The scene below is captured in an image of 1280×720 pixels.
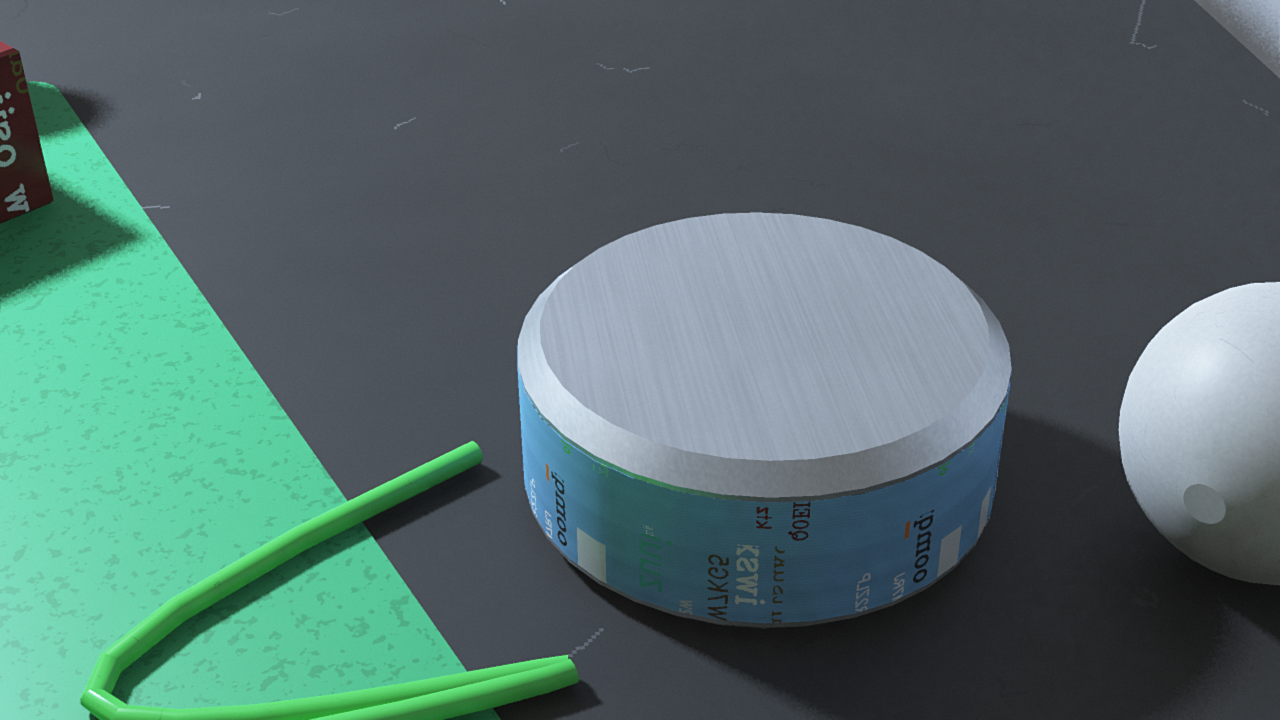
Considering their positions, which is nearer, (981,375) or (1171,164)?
(981,375)

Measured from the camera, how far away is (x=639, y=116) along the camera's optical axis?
0.439 metres

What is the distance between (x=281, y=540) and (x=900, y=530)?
0.106 meters

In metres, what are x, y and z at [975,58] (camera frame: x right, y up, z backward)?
(0.091, 0.082, -0.466)

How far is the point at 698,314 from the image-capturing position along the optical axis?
298 millimetres

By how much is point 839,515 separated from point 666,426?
3.0 cm

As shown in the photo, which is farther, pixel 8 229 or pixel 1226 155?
pixel 1226 155

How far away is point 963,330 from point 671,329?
1.96 inches

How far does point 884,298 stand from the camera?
0.988ft

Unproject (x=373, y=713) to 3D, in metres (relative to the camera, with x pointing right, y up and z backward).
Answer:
(-0.041, -0.054, -0.262)

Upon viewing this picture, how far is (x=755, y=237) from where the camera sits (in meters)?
0.319

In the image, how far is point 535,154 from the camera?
1.385ft

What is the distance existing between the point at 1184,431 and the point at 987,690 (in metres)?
0.051

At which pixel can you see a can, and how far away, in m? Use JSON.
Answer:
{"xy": [762, 418], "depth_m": 0.272}

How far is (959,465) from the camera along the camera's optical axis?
27.4cm

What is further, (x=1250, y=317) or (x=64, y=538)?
(x=64, y=538)

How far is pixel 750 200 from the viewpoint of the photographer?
0.402m

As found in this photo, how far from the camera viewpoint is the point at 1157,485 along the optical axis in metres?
0.276
